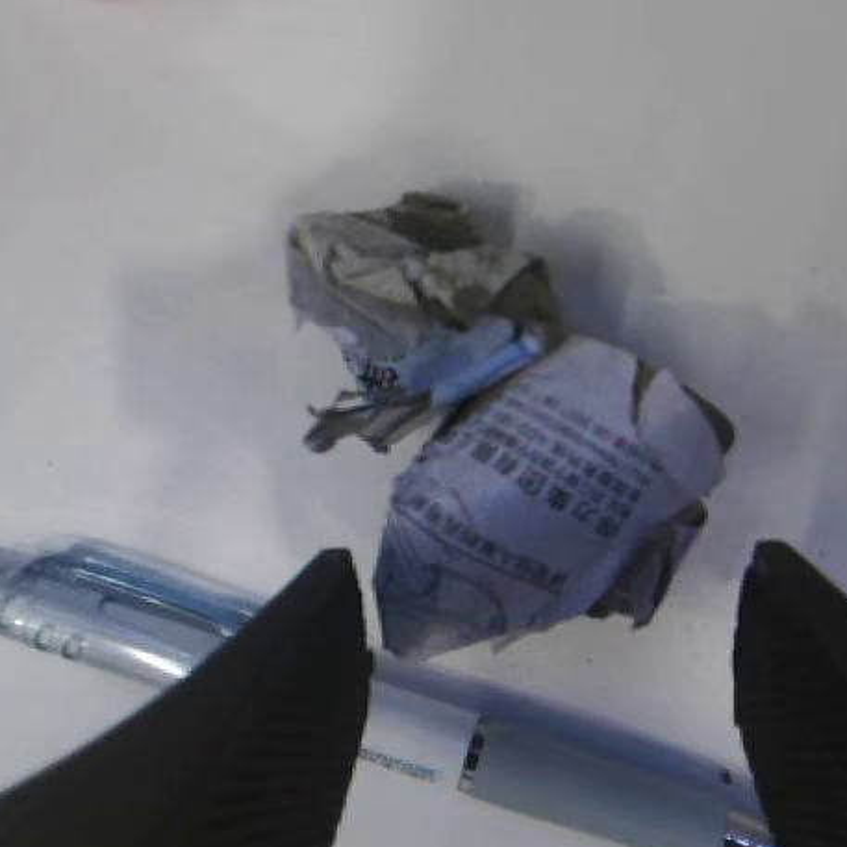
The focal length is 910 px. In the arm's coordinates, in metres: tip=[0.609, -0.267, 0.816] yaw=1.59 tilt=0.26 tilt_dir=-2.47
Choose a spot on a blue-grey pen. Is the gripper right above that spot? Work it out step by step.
Blue-grey pen: at (93, 605)
Spot straight below the gripper: (543, 571)
Offset right in the image ~ -0.074 m
Offset up in the image ~ -0.016 m
Image right, in the arm's axes = (cos(yaw), sin(yaw)) = (cos(1.59), sin(1.59)) = (-0.019, 1.000)
Image up, in the arm's axes = (-sin(yaw), cos(yaw)) = (-1.000, -0.019)
Move = offset right * image right + offset up * image up = -0.074 * (-0.019, 1.000) + (-0.016) * (-1.000, -0.019) = (0.017, -0.074) m
Goal = tip + move = (0.609, -0.267) + (0.017, -0.074) = (0.626, -0.341) m
Distance to move = sqrt(0.017**2 + (-0.074)**2) = 0.076 m
Lined up (within 0.02 m)? 0.076 >= 0.02, so no
